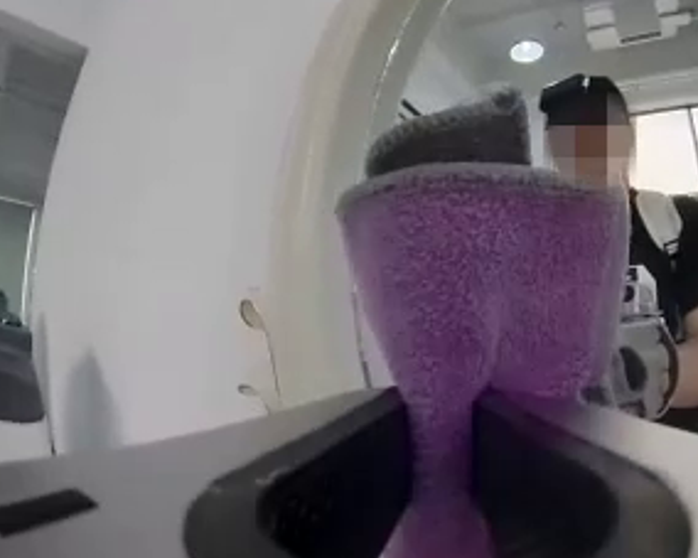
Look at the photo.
Question: How far does the cloth located at 478,296 lie from the point of view of this shot in cm? Return JSON.
Answer: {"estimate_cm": 9.2}

Question: is the spot at pixel 325,382 nearer to camera compared to the spot at pixel 514,396
Return JSON.
Answer: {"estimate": false}

Question: Would you say the spot at pixel 505,244 sits under 6 centimetres away from the camera? Return JSON.
Answer: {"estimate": false}

